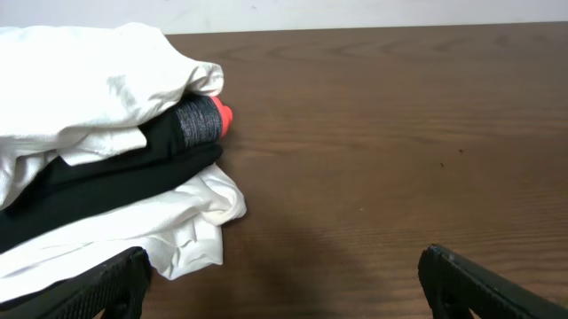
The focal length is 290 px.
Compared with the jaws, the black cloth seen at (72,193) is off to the left.
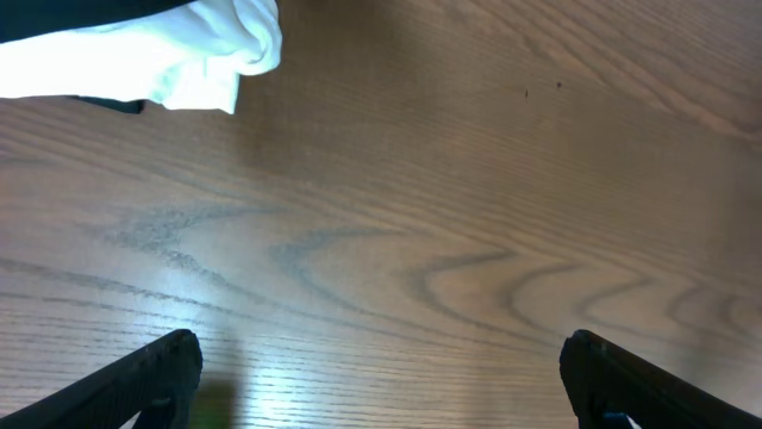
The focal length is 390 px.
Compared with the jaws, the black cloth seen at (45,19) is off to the left.
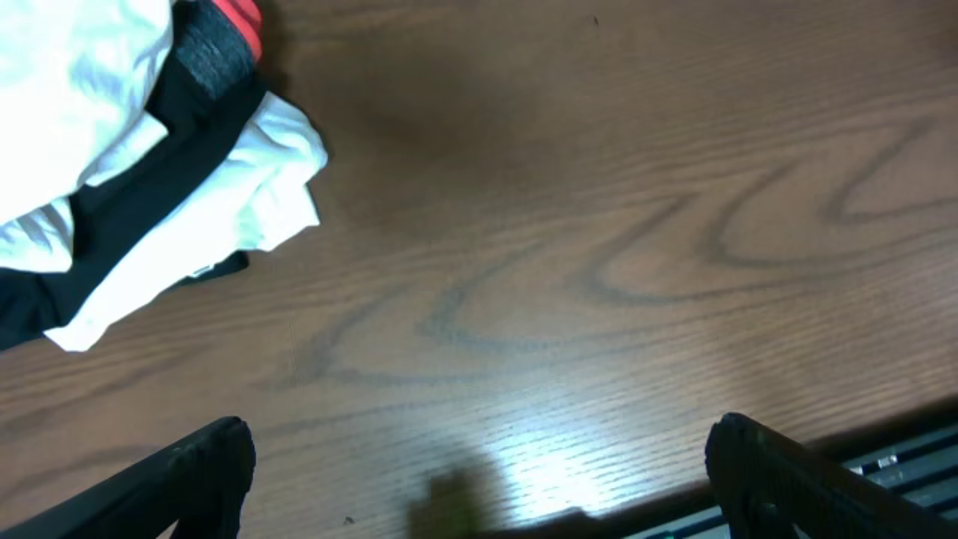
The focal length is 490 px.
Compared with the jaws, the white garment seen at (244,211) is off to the left.
